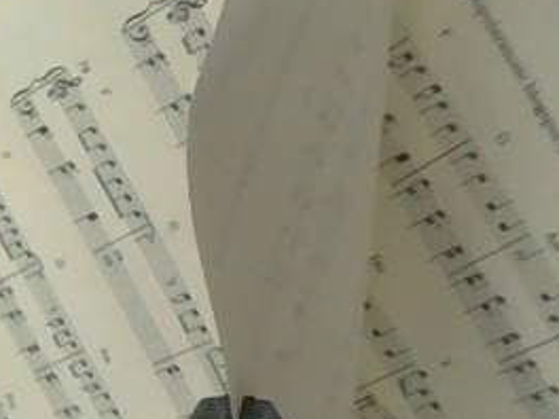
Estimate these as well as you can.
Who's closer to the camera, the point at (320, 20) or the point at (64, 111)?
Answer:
the point at (320, 20)
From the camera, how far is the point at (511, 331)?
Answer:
22.3 cm
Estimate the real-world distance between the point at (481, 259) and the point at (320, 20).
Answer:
7.0 cm
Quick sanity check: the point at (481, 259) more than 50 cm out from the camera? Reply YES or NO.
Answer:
NO
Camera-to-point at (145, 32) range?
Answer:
24.0 cm
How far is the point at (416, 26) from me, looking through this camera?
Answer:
21.5 cm
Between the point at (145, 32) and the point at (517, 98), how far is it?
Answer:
9.4 cm
